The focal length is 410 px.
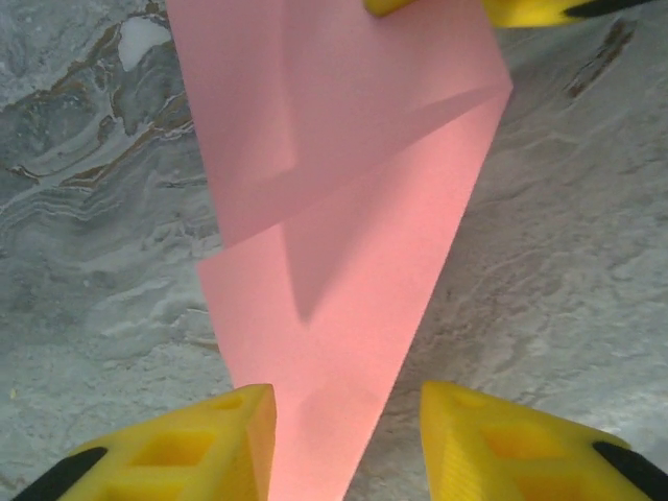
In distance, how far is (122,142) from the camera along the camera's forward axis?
146 millimetres

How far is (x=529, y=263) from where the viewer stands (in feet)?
0.365

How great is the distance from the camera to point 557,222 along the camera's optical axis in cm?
11.0

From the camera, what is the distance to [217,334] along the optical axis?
0.134 meters

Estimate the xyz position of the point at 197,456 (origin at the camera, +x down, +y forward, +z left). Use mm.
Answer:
(37, 73, 25)

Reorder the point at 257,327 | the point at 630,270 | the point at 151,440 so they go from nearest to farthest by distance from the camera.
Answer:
the point at 151,440, the point at 630,270, the point at 257,327

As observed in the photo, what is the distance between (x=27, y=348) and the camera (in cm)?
15.3

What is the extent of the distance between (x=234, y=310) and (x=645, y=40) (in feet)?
0.455

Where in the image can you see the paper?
[334,261]

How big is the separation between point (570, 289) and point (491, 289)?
2.0 cm

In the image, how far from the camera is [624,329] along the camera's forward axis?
0.105m

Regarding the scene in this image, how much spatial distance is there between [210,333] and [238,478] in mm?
73

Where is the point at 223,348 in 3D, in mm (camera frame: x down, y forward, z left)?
(31, 133, 37)

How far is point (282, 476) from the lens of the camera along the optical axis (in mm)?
125

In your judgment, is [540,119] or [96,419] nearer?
[540,119]

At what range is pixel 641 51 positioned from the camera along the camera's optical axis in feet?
0.349

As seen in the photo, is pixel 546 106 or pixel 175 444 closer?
pixel 175 444

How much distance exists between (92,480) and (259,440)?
0.030 metres
